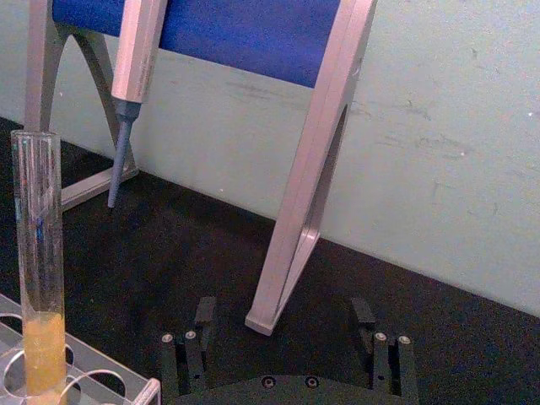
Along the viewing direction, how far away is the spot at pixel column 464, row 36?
0.295m

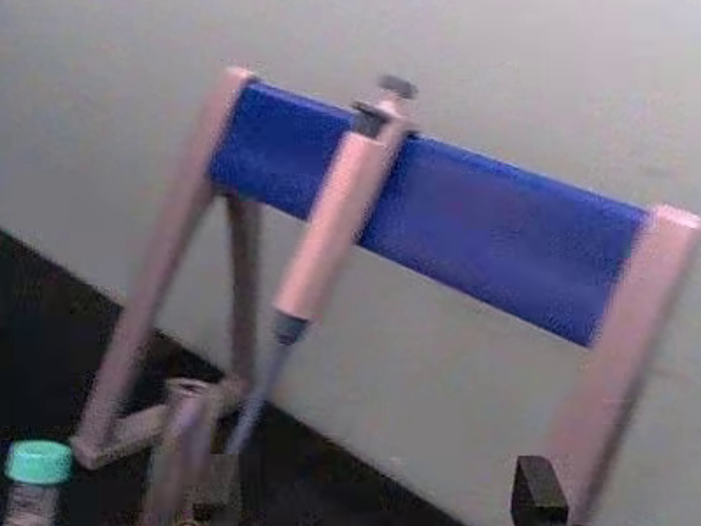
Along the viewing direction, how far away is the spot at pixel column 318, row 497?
0.496m

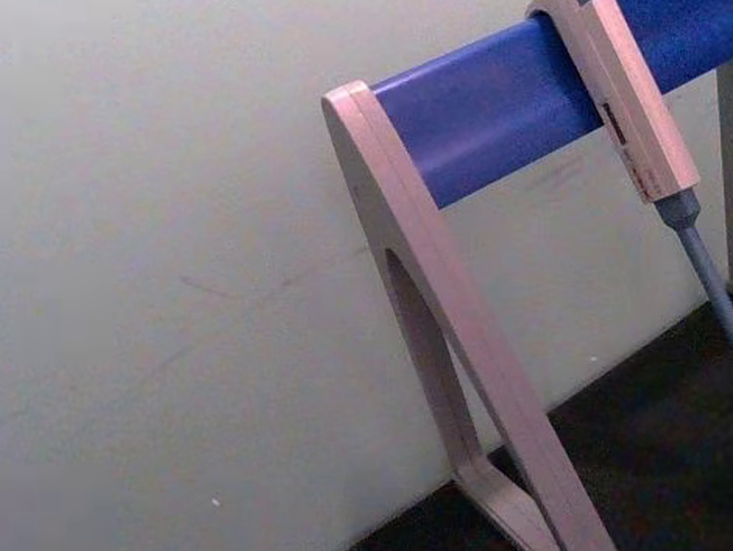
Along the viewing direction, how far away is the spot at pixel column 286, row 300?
0.389m

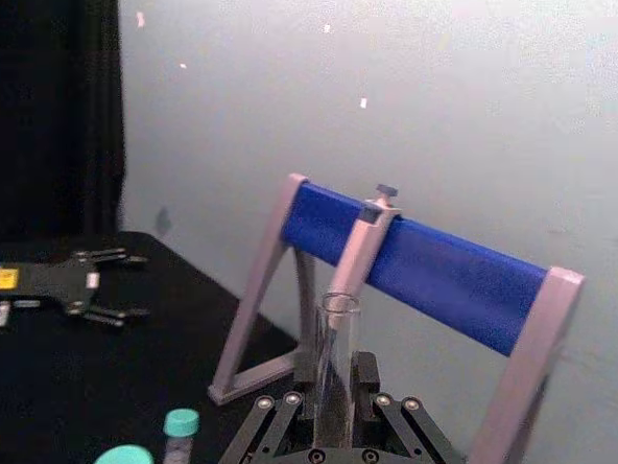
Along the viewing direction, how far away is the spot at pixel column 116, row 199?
1.033m

